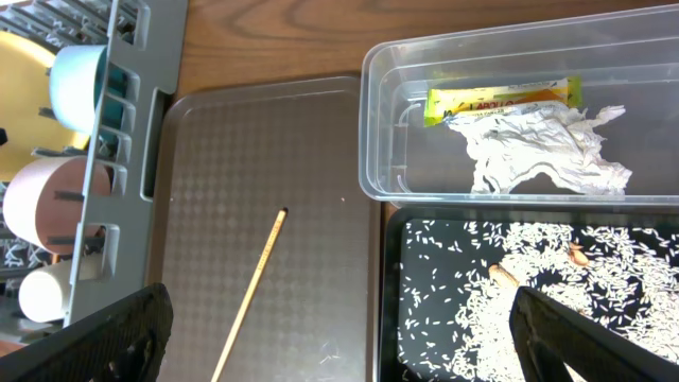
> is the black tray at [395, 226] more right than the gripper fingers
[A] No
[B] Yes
B
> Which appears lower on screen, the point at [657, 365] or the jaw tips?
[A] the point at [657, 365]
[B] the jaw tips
A
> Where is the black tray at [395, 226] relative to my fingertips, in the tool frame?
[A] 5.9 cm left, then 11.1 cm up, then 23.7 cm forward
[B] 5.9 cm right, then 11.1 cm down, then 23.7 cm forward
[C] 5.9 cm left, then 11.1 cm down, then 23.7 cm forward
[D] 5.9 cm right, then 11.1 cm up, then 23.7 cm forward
B
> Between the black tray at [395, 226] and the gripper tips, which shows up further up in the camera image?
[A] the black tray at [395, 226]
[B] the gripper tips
A
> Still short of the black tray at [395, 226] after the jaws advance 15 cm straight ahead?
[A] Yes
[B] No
A
